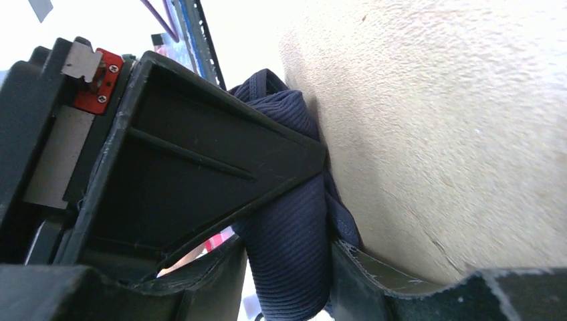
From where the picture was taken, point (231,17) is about 8.0 in away.
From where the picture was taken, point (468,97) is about 2.5 in away.
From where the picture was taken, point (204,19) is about 11.3 in away.
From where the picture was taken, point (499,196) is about 2.5 in away.
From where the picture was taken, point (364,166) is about 4.3 in away.
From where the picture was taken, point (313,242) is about 4.9 in away.
